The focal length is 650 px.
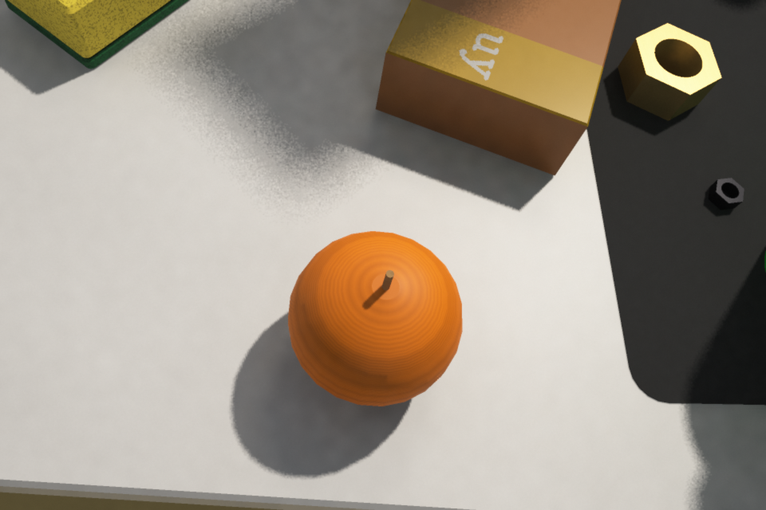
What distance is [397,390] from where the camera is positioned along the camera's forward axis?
0.693 feet

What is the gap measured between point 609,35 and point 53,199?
24.7cm

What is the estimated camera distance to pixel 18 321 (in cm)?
24.3

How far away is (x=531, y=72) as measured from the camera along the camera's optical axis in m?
0.275

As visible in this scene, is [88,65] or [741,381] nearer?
[741,381]

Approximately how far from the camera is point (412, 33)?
276 millimetres

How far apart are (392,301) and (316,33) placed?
0.174 meters

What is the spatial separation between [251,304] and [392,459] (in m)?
0.080

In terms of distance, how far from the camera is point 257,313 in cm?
25.6

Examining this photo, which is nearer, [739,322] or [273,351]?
[273,351]

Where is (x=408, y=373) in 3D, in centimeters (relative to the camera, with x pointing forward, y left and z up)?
(20.7, -0.8, -3.7)

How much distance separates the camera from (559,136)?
0.278 meters

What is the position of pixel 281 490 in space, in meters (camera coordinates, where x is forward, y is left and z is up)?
(0.229, 0.036, -0.083)

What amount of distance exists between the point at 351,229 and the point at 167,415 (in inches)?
4.04

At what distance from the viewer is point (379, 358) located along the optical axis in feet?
0.666

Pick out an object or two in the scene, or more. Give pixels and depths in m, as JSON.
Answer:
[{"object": "nut", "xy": [730, 190], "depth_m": 0.307}]

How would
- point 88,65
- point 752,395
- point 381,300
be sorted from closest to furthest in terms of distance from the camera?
1. point 381,300
2. point 752,395
3. point 88,65

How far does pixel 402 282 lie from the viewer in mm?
208
